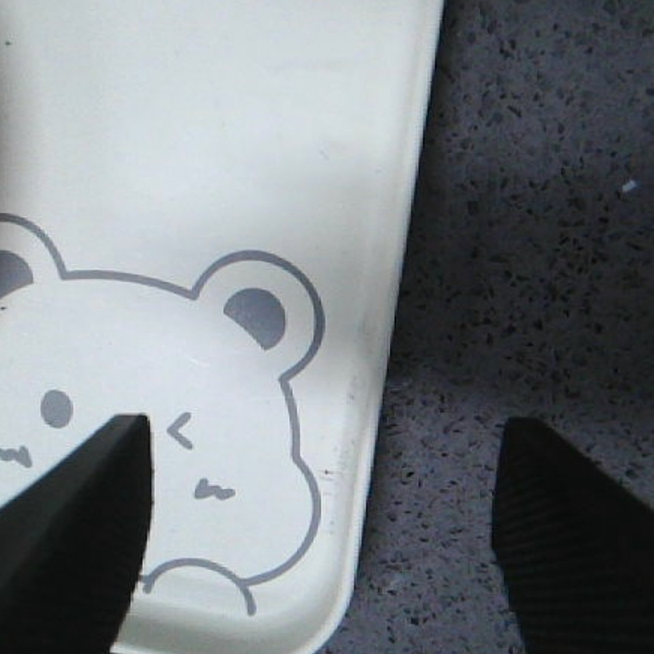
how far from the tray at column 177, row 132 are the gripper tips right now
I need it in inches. 4.1 inches
